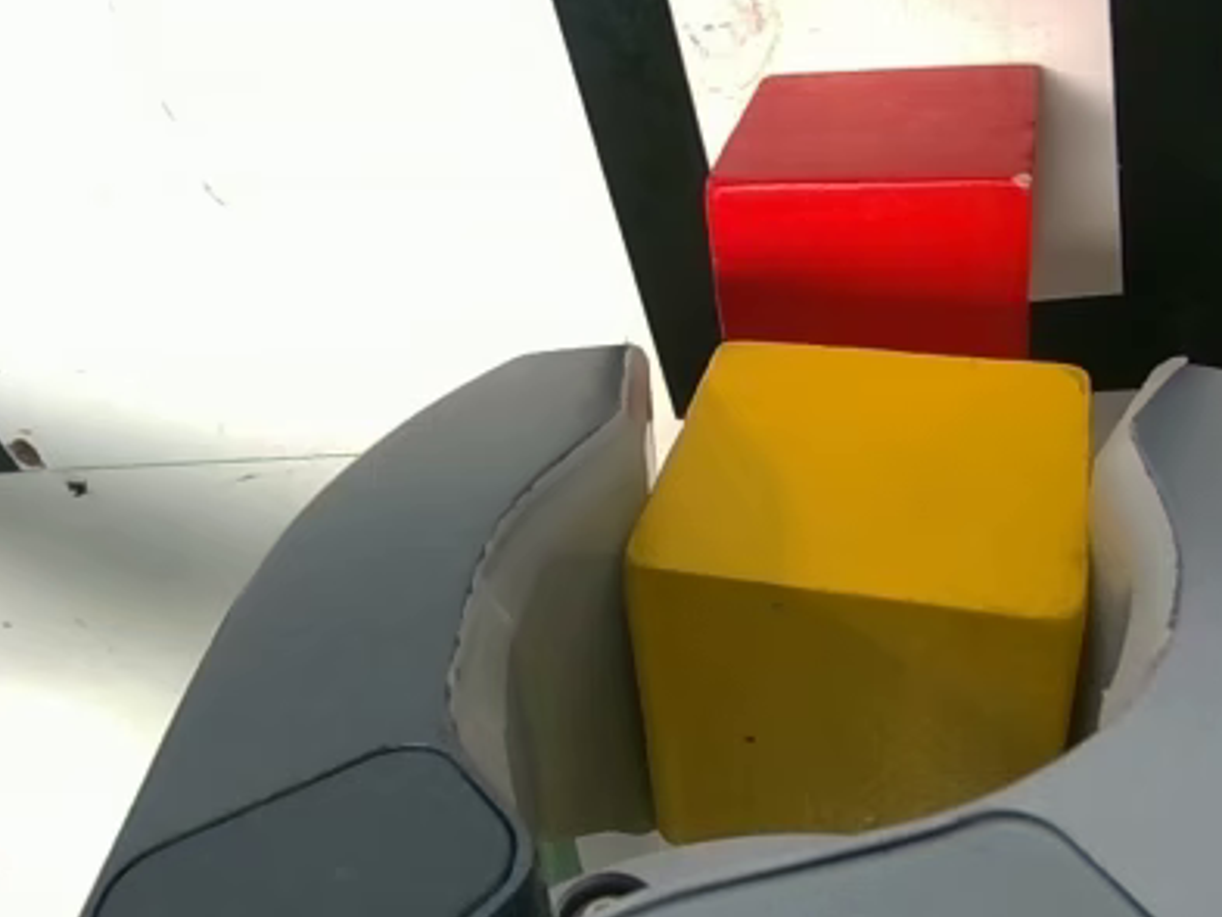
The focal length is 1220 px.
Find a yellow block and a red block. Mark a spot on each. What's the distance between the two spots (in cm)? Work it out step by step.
Yellow block: at (856, 561), depth ≈ 10.3 cm
Red block: at (869, 191), depth ≈ 14.8 cm
Offset in the image plane ≈ 4.3 cm
Depth offset = 14.8 - 10.3 = 4.5 cm
Distance = sqrt(offset in the image plane^2 + depth offset^2) = sqrt(4.3^2 + 4.5^2) = 6.2 cm
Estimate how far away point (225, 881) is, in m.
0.07
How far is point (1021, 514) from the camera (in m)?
0.10
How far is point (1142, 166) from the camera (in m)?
0.18
